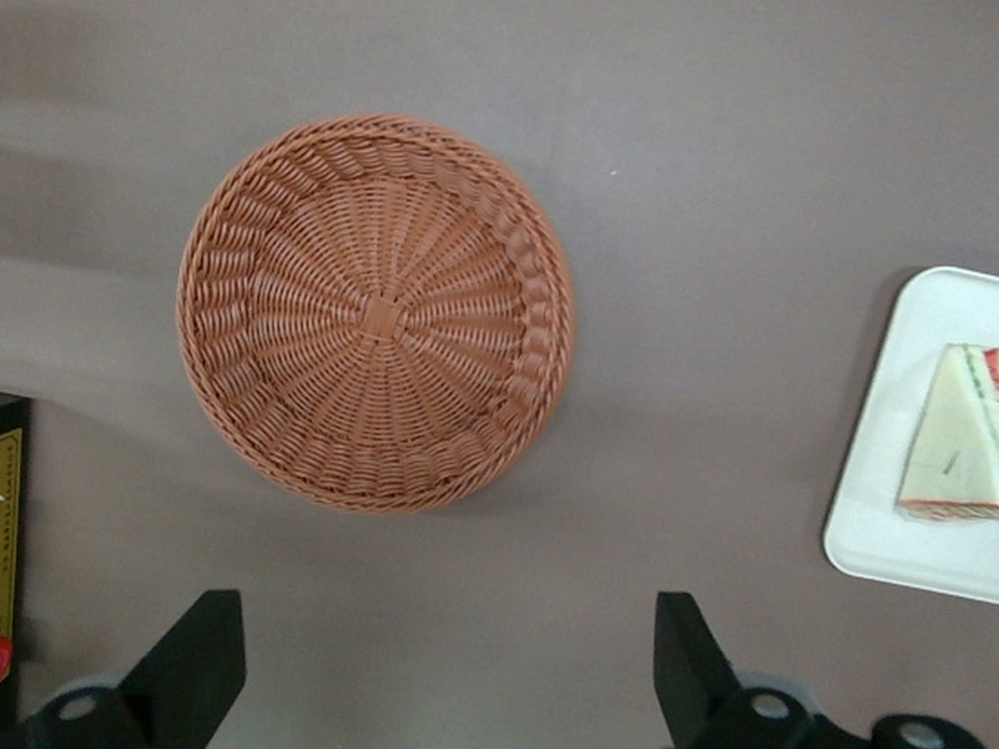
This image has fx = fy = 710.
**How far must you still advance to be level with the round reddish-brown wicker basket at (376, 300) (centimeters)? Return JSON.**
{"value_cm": 40.0}

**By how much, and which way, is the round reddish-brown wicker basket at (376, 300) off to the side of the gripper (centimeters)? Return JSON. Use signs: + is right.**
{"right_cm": -8.8}

